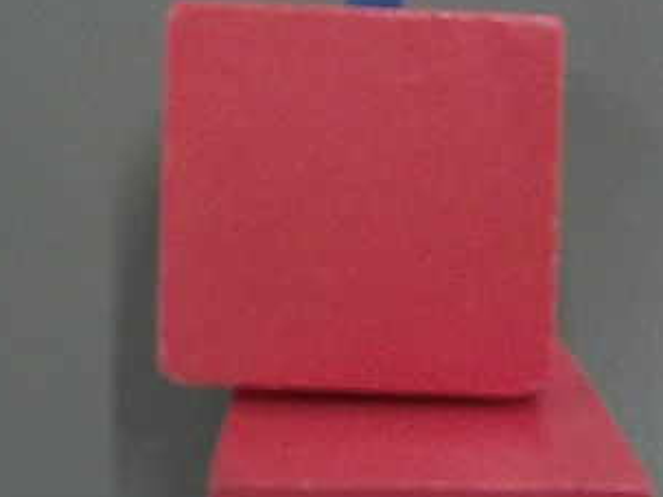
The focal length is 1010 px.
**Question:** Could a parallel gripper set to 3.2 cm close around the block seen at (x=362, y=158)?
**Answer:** no

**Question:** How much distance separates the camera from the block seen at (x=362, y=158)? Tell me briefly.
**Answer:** 13.0 cm.

